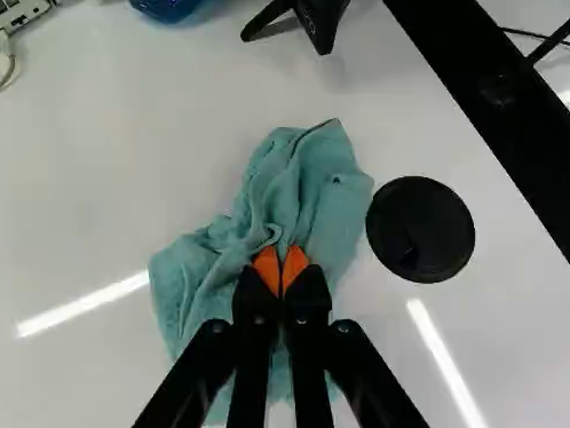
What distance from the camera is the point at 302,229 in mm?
208

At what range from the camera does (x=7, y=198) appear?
0.764 feet

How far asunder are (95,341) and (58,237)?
93 millimetres

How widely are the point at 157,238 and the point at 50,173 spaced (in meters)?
0.119

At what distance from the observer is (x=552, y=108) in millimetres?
264

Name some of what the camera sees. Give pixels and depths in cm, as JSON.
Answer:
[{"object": "towel", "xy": [308, 188], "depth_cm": 22.0}, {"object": "round black desk cap", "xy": [419, 230], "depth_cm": 23.1}]

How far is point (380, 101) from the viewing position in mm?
262

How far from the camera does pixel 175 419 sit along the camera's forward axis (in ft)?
0.293

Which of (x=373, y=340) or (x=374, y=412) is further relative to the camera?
(x=373, y=340)

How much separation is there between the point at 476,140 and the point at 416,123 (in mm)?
57

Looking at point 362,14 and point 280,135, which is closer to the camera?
point 280,135

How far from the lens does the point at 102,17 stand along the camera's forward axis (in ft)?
0.922

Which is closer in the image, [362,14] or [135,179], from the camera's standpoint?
[135,179]

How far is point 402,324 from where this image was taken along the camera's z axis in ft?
0.708

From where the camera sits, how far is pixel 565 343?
0.214 m

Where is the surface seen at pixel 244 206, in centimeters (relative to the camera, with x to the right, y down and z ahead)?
(-3.2, -0.6, 21.3)

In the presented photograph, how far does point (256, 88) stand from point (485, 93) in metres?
0.229

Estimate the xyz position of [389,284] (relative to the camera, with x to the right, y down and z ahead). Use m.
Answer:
(0.084, 0.056, 0.223)
